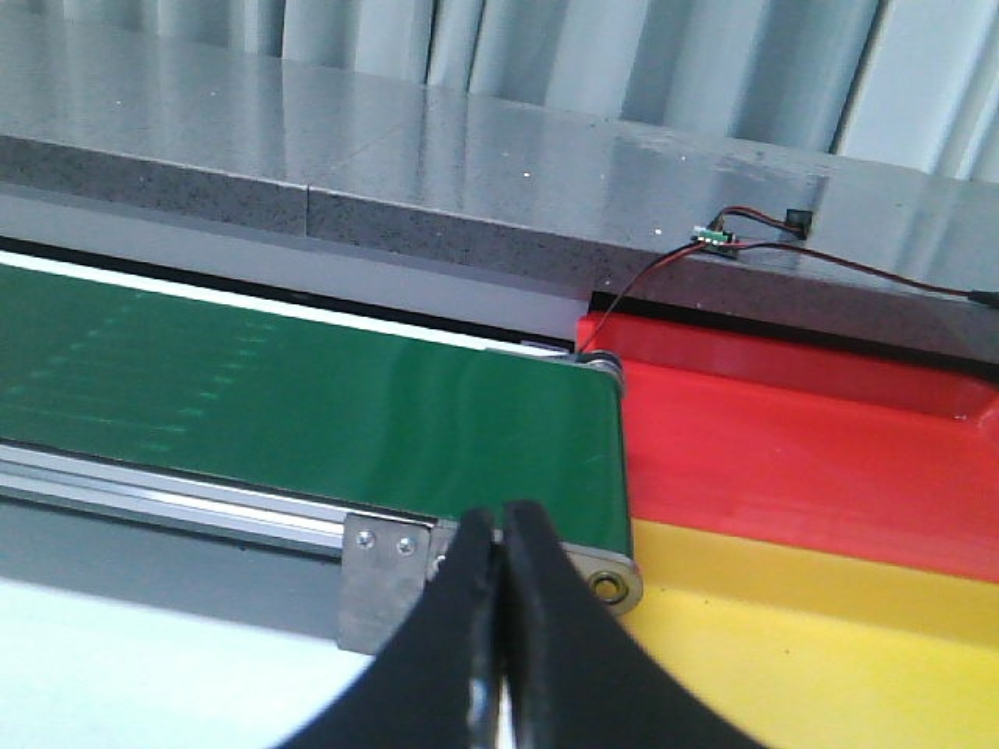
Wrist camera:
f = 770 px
(1) Are my finger tips less than 28 inches off from the red tray seen at (760, 437)?
[a] Yes
[b] No
Solution: a
